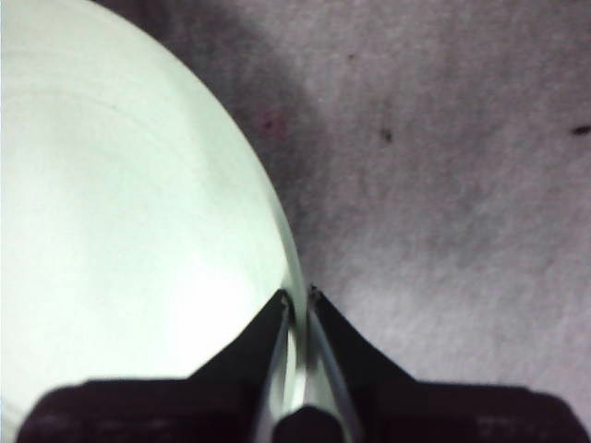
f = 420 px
Report the depth difference of the point at 212,293 with respect to the point at 454,191. About 2.2 cm.
how far away is the point at 391,334 from the camera in this shot About 14.7 cm.
Could you estimate how far the point at 383,206 is from the camera? About 13.6 cm.
Give me the range from the camera to the point at 387,148. About 13.1 cm.
Does the gap between the lens and the point at 419,342 exceed 10 cm? (Y/N) Y.
Estimate how far from the lens the point at 352,77 is. About 12.7 cm.
In three-dimensional space, how far apart are the point at 352,77 and the point at 212,293? About 8.9 cm.
